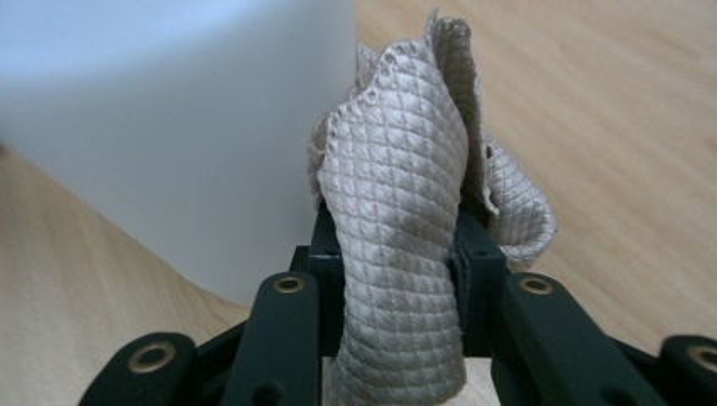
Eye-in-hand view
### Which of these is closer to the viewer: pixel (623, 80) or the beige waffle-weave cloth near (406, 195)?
Looks like the beige waffle-weave cloth near (406, 195).

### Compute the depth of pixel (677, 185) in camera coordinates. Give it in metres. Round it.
It's roughly 0.17 metres from the lens.

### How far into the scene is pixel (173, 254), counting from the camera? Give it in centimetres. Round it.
About 11 centimetres.

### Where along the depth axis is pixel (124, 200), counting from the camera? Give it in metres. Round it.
Close to 0.08 metres.

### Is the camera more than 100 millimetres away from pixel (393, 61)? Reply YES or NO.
NO

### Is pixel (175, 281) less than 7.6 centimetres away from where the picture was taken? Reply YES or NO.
NO

